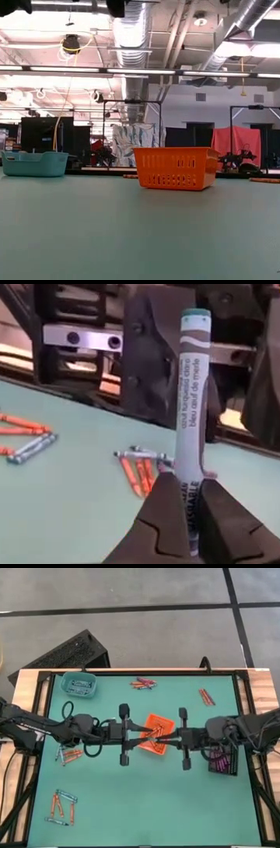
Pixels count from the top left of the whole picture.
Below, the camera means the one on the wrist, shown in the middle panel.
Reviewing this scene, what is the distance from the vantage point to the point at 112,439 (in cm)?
60.6

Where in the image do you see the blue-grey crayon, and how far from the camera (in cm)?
(190,400), 10.4 cm

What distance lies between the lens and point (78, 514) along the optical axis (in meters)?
0.456

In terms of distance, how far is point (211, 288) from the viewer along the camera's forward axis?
181 mm

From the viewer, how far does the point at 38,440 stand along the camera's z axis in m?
0.544

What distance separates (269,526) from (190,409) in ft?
1.583

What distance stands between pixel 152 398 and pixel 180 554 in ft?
0.384

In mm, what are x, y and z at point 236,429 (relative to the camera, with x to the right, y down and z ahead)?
(191, 11, 705)

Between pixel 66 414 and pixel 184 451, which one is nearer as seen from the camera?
pixel 184 451

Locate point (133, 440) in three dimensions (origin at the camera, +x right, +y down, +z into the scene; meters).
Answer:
(-0.010, 0.029, 0.618)

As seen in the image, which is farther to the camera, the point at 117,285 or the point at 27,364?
the point at 27,364

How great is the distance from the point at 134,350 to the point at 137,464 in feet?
1.323

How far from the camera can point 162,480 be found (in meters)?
0.100

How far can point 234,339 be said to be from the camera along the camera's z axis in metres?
0.184

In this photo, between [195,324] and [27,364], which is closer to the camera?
[195,324]

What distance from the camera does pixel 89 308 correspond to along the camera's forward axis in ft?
0.609

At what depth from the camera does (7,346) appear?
747 millimetres

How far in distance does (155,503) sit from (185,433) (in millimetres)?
24
